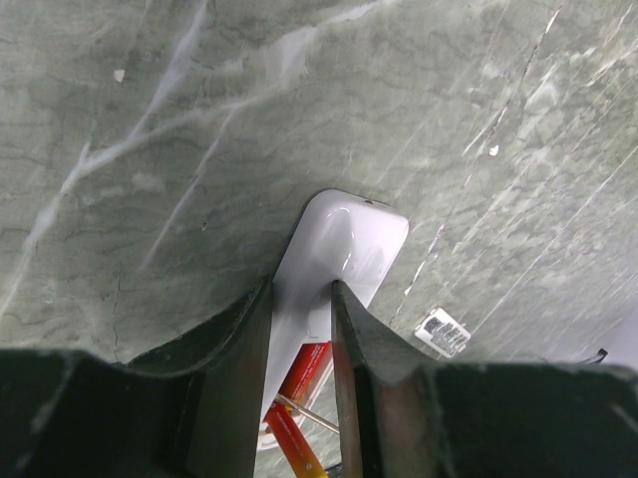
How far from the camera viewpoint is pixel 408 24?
5.00 inches

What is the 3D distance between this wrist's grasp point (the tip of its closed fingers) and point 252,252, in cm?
2.3

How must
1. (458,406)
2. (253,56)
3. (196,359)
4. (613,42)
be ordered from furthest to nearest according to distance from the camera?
(613,42) > (253,56) > (196,359) > (458,406)

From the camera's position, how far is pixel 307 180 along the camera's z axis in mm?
140

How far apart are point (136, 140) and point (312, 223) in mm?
62

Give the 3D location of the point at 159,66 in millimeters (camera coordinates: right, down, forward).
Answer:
(-40, -44, 97)

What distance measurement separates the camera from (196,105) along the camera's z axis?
0.350 feet

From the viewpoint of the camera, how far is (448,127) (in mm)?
164

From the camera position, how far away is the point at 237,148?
120mm

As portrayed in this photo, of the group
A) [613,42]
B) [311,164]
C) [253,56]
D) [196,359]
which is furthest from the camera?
[613,42]

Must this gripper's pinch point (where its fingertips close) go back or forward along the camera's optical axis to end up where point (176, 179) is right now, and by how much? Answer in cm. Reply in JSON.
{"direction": "back", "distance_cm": 3.4}

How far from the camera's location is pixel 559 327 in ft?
1.404

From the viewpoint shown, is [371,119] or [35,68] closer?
[35,68]

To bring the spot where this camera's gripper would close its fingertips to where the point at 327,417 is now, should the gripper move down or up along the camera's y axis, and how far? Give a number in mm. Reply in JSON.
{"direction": "down", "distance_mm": 96}

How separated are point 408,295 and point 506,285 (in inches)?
4.38

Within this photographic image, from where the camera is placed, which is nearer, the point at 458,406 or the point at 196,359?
the point at 458,406

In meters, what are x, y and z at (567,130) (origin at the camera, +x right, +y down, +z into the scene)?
(0.139, -0.062, 0.215)

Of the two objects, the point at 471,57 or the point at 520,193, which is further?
the point at 520,193

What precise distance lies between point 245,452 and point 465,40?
0.153 m

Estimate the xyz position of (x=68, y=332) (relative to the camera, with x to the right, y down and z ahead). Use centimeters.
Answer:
(-8.0, 2.9, 12.3)

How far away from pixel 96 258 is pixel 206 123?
0.170 ft

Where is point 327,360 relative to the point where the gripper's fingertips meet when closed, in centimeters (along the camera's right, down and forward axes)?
(1.0, 3.7, 2.7)

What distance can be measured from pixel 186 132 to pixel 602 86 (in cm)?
22.2

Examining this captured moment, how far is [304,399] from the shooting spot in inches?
7.13

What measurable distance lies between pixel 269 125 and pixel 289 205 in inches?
1.24

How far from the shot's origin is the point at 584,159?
245 millimetres

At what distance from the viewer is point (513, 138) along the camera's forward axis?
19.2cm
